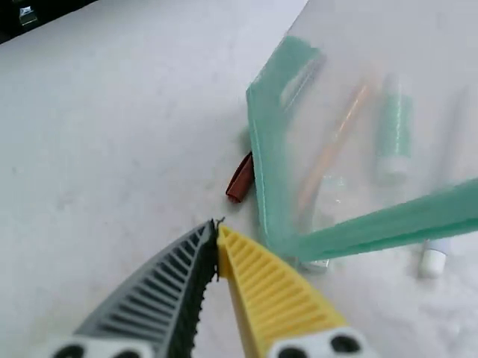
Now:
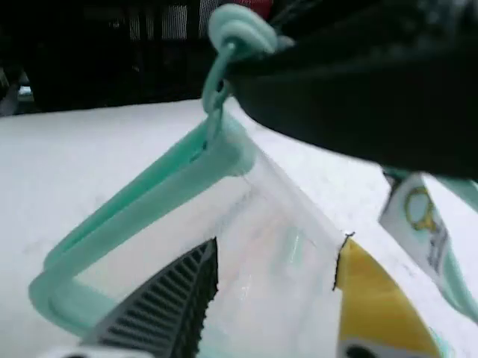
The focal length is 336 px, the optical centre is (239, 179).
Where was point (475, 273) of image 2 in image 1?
out of view
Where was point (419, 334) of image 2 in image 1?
moved
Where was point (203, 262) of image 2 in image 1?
on the gripper
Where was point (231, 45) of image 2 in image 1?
moved
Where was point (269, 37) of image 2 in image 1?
moved
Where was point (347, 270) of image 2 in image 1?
moved
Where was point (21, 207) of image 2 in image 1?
[36, 158]
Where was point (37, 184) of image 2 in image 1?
[48, 126]
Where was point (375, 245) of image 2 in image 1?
out of view
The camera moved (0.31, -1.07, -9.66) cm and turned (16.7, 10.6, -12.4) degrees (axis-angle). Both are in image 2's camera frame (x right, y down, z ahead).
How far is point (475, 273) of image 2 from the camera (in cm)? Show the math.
Same point in image 1: out of view, so can't triangulate
Depth by eye ≈ 34.9 cm
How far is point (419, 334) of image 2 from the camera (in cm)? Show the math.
Same point in image 1: it moved, so can't triangulate
Depth by eye ≈ 9.4 cm
